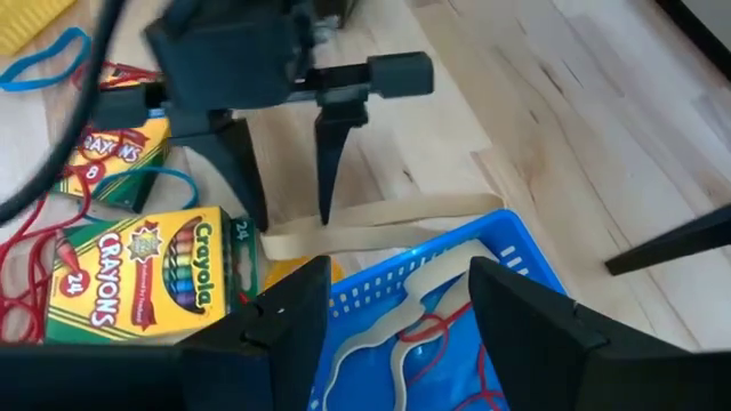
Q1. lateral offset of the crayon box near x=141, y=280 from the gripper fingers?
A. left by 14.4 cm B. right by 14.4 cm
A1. A

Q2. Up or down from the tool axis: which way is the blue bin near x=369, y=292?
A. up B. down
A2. B

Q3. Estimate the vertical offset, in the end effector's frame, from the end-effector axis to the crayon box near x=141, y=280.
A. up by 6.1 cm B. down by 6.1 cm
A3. B

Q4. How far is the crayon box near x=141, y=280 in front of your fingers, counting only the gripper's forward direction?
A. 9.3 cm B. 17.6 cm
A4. A

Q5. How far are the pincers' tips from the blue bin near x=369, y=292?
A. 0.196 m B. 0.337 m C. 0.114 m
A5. C

